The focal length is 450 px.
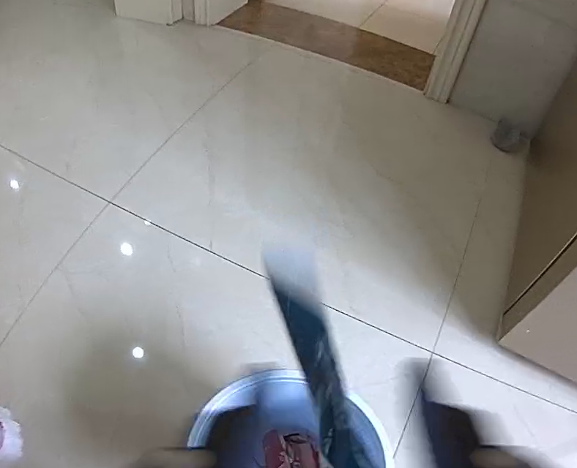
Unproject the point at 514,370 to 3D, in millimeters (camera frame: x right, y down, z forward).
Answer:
(450, 273, 794)

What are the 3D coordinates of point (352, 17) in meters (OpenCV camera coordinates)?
(0.226, -0.835, 1.575)

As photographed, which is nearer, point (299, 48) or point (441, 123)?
point (441, 123)

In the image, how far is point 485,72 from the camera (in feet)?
3.73

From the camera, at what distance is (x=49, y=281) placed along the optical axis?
0.86m

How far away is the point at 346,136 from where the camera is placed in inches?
45.40

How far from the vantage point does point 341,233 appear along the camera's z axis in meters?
0.97

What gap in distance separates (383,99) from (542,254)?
0.71 m

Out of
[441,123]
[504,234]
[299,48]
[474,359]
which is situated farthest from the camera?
[299,48]

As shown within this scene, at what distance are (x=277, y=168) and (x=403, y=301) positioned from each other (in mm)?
432

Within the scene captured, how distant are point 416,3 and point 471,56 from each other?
789mm

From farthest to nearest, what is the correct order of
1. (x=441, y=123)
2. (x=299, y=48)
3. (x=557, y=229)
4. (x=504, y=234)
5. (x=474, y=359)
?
(x=299, y=48) > (x=441, y=123) > (x=504, y=234) > (x=474, y=359) > (x=557, y=229)

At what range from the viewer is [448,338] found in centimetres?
83.3

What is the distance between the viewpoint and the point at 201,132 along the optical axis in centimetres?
113.1

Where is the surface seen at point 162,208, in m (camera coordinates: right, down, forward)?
(-0.283, -0.060, 0.983)

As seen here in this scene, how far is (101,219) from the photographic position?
956mm

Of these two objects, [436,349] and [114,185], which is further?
[114,185]

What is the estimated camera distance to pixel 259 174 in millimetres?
1054

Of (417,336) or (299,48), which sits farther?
(299,48)

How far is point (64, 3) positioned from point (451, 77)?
163.1cm

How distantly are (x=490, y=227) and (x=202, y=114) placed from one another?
0.80 metres

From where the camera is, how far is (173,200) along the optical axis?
1.00m

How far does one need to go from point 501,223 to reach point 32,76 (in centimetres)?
150.6
